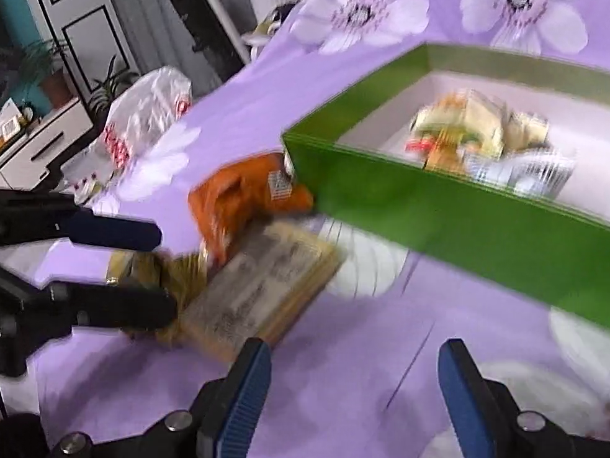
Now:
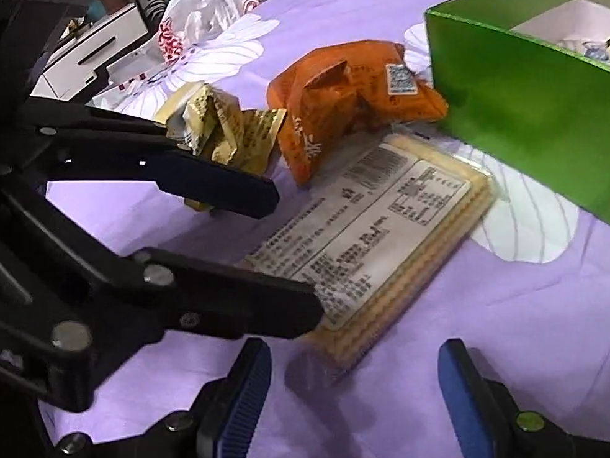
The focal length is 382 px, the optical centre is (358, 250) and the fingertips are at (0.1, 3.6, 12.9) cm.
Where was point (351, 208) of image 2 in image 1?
[244, 277]
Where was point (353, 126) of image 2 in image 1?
[252, 218]
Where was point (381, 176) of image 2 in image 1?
[264, 254]
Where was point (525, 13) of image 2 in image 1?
[376, 102]
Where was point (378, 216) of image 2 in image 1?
[260, 281]
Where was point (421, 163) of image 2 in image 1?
[289, 242]
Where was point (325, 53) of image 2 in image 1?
[227, 171]
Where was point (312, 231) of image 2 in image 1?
[221, 294]
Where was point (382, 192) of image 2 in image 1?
[264, 265]
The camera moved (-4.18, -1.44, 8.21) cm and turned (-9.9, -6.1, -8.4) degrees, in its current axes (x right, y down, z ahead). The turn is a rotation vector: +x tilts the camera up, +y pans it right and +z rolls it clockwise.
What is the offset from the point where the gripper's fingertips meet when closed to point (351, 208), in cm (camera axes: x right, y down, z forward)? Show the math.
Same point in image 1: (244, 277)
Lens distortion: too large to triangulate
Depth by eye ≈ 14.8 cm
Right of the camera = (x - centre x) * depth / focal length = (351 - 358) * 14.8 / 382 = -0.3 cm
Down from the camera = (y - centre y) * depth / focal length = (208 - 250) * 14.8 / 382 = -1.6 cm
Offset = (right, down, depth) - fingertips = (-0.3, -1.6, 14.8) - (0.1, 3.6, 12.9) = (-0.4, -5.2, 1.9) cm
Between the fingers? no
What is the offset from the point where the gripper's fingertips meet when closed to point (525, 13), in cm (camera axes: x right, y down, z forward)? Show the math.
Same point in image 1: (376, 102)
Lens distortion: too large to triangulate
Depth by eye ≈ 19.5 cm
Right of the camera ≈ 10.8 cm
Down from the camera ≈ -15.4 cm
Offset = (right, down, depth) - fingertips = (10.8, -15.4, 19.5) - (0.1, 3.6, 12.9) = (10.7, -19.0, 6.6) cm
Between the fingers? no
